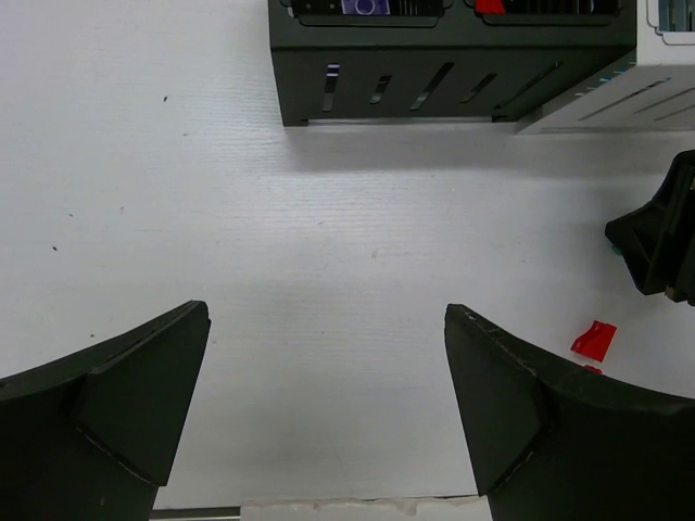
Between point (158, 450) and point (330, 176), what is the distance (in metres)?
0.26

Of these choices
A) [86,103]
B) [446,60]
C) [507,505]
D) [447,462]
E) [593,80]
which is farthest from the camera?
[447,462]

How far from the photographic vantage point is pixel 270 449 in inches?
13.43

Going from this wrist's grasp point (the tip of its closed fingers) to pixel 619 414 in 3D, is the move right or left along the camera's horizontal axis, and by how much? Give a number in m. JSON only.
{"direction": "right", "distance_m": 0.043}

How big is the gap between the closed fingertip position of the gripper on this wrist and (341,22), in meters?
0.14

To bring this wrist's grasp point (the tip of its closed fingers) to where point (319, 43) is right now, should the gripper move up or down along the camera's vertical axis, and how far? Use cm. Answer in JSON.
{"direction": "up", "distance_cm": 12.3}

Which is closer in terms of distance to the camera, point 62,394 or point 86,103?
point 62,394

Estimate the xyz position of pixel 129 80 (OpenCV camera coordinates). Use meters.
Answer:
(-0.160, -0.140, 0.321)

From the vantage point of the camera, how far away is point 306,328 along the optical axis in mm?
339

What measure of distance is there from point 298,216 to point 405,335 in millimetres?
129

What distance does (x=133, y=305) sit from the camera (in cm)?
32.8

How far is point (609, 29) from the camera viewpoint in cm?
21.6

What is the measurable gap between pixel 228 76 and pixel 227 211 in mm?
104

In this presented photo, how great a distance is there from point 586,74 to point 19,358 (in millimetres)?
440

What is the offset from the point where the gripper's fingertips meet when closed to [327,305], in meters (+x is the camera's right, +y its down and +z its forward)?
(-0.004, 0.016, 0.191)

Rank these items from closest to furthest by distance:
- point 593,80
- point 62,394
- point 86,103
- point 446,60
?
point 62,394, point 446,60, point 593,80, point 86,103

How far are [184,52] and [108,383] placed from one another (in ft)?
1.02

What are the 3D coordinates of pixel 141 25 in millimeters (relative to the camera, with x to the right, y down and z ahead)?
(-150, -182, 321)

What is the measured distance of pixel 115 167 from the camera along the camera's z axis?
323 millimetres

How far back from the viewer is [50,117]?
318mm

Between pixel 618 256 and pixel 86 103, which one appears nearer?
pixel 86 103

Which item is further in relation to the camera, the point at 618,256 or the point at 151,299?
the point at 618,256

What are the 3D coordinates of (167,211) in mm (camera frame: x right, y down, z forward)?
(-132, -41, 327)

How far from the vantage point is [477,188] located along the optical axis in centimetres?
34.6

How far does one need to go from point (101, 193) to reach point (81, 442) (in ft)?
0.96

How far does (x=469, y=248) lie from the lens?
0.35 meters

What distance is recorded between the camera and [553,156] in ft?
1.15
